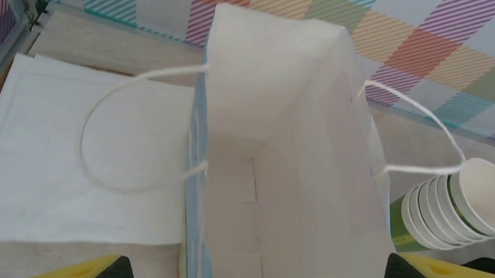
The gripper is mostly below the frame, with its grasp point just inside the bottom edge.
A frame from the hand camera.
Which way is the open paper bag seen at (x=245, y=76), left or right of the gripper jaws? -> Left.
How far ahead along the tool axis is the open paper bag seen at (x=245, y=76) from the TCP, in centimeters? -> 24.3 cm.
